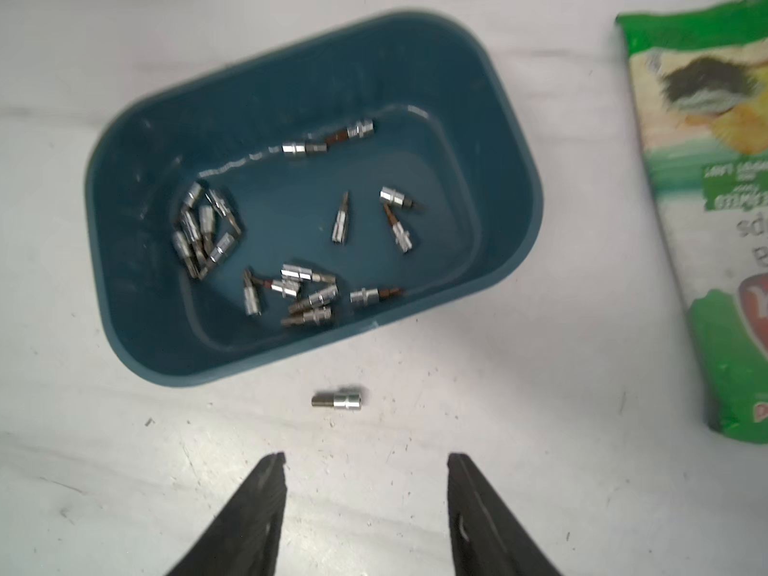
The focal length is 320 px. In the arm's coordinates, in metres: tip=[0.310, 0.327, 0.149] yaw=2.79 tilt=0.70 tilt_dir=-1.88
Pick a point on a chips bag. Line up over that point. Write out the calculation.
Chips bag: pixel (734, 68)
Where the gripper would land: (377, 415)
Error right in the picture ≈ 0.263 m
Error up in the picture ≈ 0.230 m
Picture right, in the arm's axes = (cos(yaw), sin(yaw)) = (cos(2.79), sin(2.79)) = (-0.939, 0.344)
Picture up, in the arm's axes = (-sin(yaw), cos(yaw)) = (-0.344, -0.939)
Move = error right × picture right + error up × picture up = 0.263 × (-0.939, 0.344) + 0.230 × (-0.344, -0.939) = (-0.326, -0.125) m
New position = tip + move = (0.310, 0.327) + (-0.326, -0.125) = (-0.016, 0.202) m
Length of the move = √((-0.326)² + (-0.125)²) = 0.349 m
Lined up before moving (within 0.02 m)? 0.349 ≥ 0.02, so no
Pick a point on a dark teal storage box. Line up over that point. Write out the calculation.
Dark teal storage box: pixel (401, 68)
Where the gripper would land: (377, 415)
Error right in the picture ≈ 0.018 m
Error up in the picture ≈ 0.216 m
Picture right, in the arm's axes = (cos(yaw), sin(yaw)) = (cos(2.79), sin(2.79)) = (-0.939, 0.344)
Picture up, in the arm's axes = (-sin(yaw), cos(yaw)) = (-0.344, -0.939)
Move = error right × picture right + error up × picture up = 0.018 × (-0.939, 0.344) + 0.216 × (-0.344, -0.939) = (-0.091, -0.197) m
New position = tip + move = (0.310, 0.327) + (-0.091, -0.197) = (0.219, 0.130) m
Length of the move = √((-0.091)² + (-0.197)²) = 0.217 m
Lined up before moving (within 0.02 m)? 0.217 ≥ 0.02, so no
